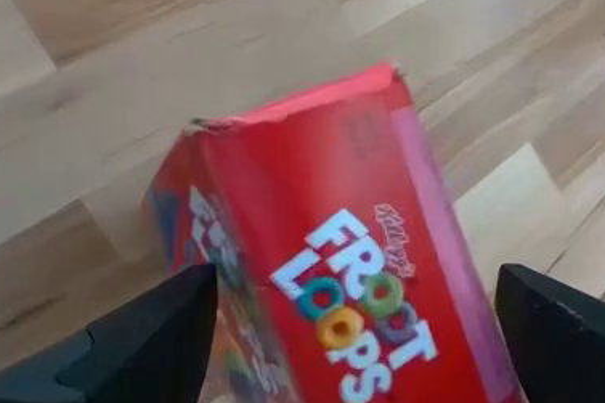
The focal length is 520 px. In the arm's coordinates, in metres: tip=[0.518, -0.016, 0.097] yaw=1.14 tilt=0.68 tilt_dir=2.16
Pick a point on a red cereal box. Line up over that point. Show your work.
Red cereal box: at (345, 291)
Spot straight below the gripper: (364, 289)
Gap right in the image ~ -0.015 m
Gap up in the image ~ -0.001 m
Image right, in the arm's axes = (cos(yaw), sin(yaw)) = (cos(1.14), sin(1.14)) = (0.418, 0.909)
Image up, in the arm's axes = (-sin(yaw), cos(yaw)) = (-0.909, 0.418)
Move = gap right * image right + gap up * image up = -0.015 * (0.418, 0.909) + (-0.001) * (-0.909, 0.418) = (-0.005, -0.014) m
Target = tip + move = (0.518, -0.016) + (-0.005, -0.014) = (0.513, -0.030) m
Length of the move = sqrt((-0.005)**2 + (-0.014)**2) = 0.015 m
Lined up before moving (within 0.02 m)? 0.015 < 0.02, so yes
